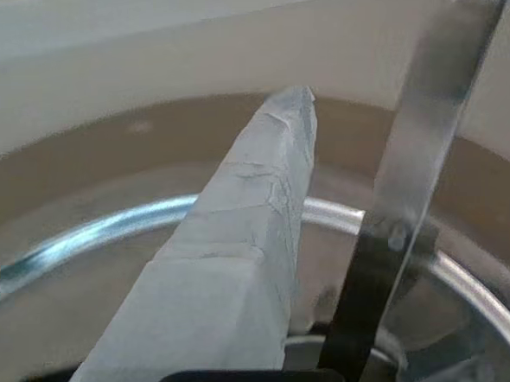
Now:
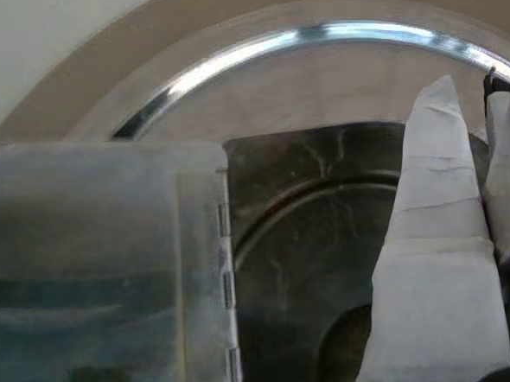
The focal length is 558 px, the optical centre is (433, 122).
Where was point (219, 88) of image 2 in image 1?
[18, 303]
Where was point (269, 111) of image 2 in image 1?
[82, 328]
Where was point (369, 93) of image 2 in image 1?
hidden
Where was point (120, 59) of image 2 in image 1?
out of view
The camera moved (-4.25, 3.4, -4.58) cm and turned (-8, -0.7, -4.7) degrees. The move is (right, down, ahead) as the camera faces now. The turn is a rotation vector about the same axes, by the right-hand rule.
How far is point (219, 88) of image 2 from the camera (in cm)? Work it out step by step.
In image 1: (18, 303)
Lens distortion: too large to triangulate
Estimated depth ~ 22.0 cm
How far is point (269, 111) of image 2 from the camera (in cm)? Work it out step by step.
In image 1: (82, 328)
Lens distortion: small
With the camera's turn undone = (82, 328) rotated by (8, 0.7, 4.7) degrees = (92, 215)
Shift in x = 92 - 269 = -177 px
Pixels from centre = 92 - 433 = -341 px
Depth = (focal length * move right - pixels from centre * move ahead) / shift = (558 * (-4.25) - (-341) * (-4.58)) / (-177) = (-2371.5 - 1561.78) / (-177) = -3933.28 / (-177) = 22.2 cm
